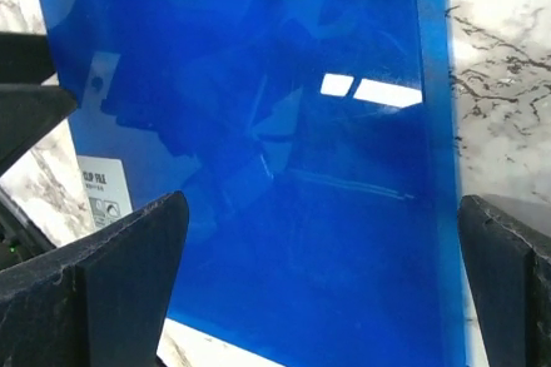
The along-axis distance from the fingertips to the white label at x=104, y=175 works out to 8.6 centimetres.
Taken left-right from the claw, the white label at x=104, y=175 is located 13.0 centimetres left.
